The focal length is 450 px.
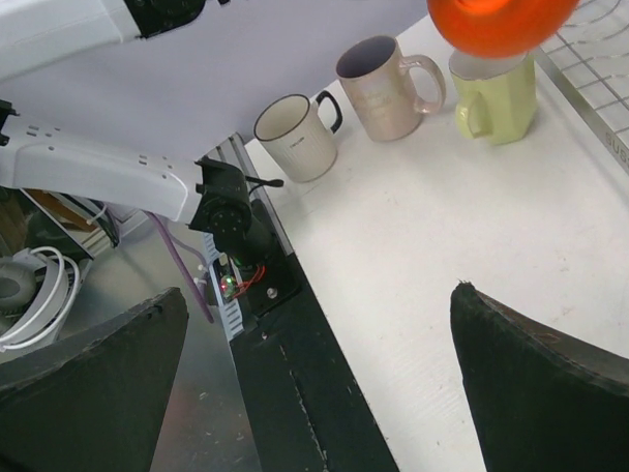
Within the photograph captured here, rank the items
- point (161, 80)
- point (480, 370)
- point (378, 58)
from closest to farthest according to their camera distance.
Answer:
point (480, 370) → point (378, 58) → point (161, 80)

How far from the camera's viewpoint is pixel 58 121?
714mm

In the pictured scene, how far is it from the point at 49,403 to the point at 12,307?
2.942ft

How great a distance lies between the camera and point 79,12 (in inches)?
13.80

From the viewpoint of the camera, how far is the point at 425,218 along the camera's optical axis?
524 millimetres

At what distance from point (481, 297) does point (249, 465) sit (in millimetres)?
413

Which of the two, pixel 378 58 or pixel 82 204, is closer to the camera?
pixel 378 58

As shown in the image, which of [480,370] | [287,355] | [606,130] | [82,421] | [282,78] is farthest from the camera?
[282,78]

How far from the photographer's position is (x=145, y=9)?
355mm

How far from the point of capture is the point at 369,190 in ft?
1.942

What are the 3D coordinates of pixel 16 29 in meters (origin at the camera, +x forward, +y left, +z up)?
(0.350, 0.232, 0.161)

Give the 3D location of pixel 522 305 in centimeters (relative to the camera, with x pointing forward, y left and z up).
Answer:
(41.3, -19.6, -6.6)

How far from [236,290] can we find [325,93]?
0.970ft

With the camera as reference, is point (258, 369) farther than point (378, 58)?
No

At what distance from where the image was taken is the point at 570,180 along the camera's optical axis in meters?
0.461

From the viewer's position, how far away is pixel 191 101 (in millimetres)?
770

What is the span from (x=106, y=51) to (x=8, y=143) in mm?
324

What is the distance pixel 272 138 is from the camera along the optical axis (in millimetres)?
624

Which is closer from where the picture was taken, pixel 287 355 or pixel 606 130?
pixel 606 130

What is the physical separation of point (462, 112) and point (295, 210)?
0.894 ft

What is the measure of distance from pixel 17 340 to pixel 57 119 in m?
0.358

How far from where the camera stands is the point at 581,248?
41.6 cm

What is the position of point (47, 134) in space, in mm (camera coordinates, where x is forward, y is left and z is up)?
(444, 264, 101)
